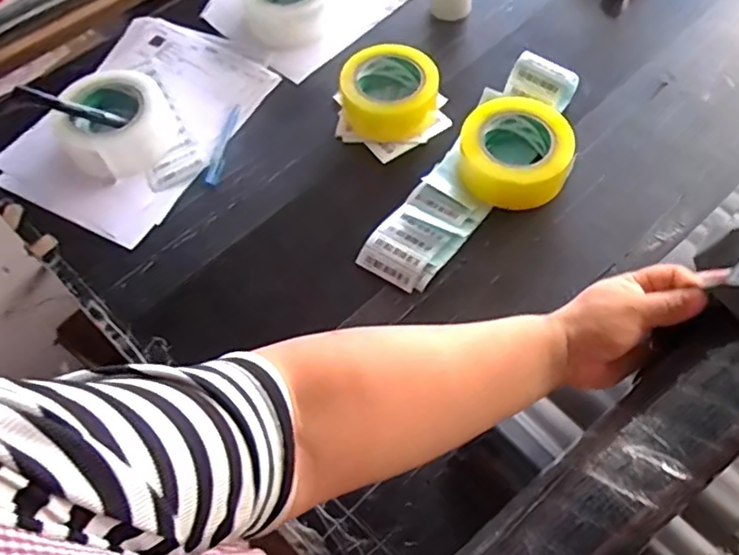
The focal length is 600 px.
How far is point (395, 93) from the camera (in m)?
0.703
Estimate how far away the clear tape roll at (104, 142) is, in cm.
71.6
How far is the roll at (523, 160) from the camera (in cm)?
68.9
